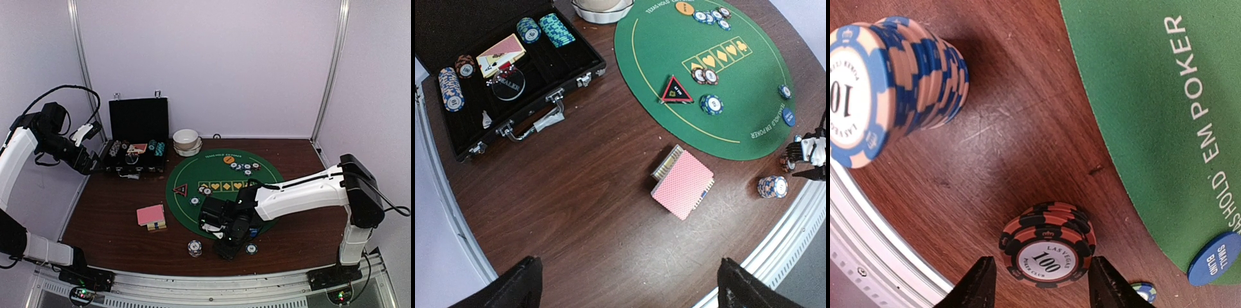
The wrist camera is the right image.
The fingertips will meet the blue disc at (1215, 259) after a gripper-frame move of 119 mm to the right, 21 mm down and 1 mm forward.
